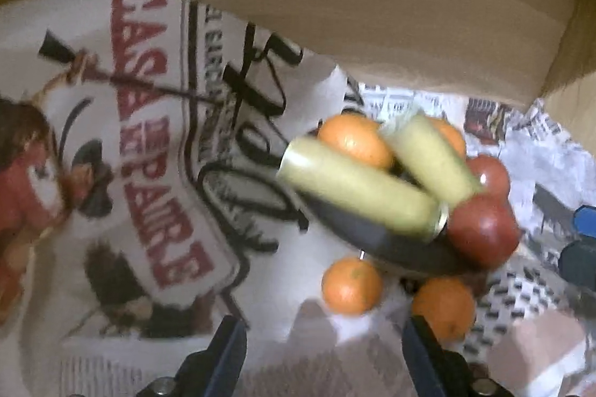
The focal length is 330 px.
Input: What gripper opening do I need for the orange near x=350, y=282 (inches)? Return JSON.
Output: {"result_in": 1.3}
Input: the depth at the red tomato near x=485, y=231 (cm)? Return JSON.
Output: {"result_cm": 18.2}
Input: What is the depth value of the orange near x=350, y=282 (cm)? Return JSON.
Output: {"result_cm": 17.3}
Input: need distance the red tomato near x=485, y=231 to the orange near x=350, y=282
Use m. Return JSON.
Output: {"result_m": 0.087}
